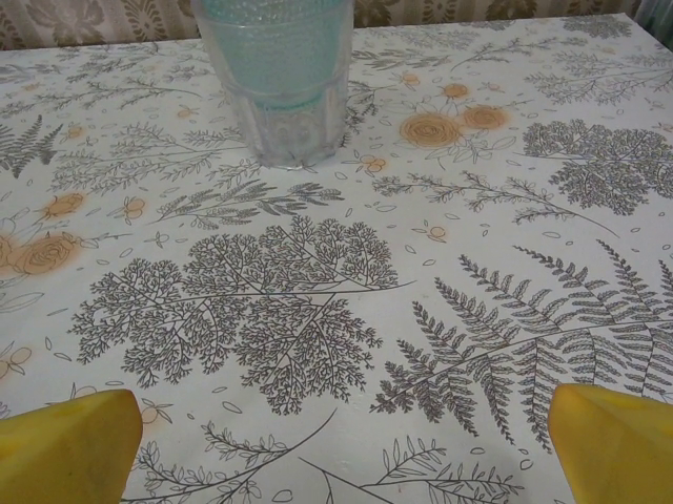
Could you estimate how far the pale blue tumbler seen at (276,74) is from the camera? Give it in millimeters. approx. 211 mm
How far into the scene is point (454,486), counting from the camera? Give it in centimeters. approx. 14.1 cm
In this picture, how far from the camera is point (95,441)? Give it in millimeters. approx. 78 mm
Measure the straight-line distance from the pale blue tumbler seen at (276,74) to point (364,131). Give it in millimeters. approx. 84 mm
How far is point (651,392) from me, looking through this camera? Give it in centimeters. approx. 15.9 cm
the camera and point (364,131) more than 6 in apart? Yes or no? yes
